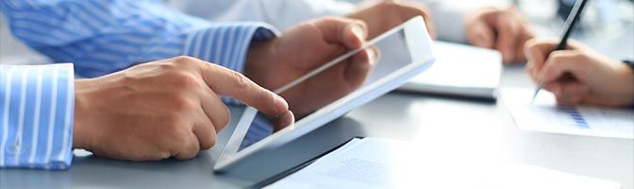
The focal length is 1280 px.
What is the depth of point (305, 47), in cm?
142.3
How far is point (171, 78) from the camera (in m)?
1.134
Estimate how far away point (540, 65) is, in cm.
152.1
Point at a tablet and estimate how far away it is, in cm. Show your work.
Position in the image: (374, 86)
Opposite edges: (213, 167), (430, 39)
Apparent size = sqrt((430 - 213)^2 + (167 - 39)^2) = 252 px
True size: about 23.1 cm
Distance = focal length * true size / apparent size = 1280 * 23.1 / 252 = 117.3 cm
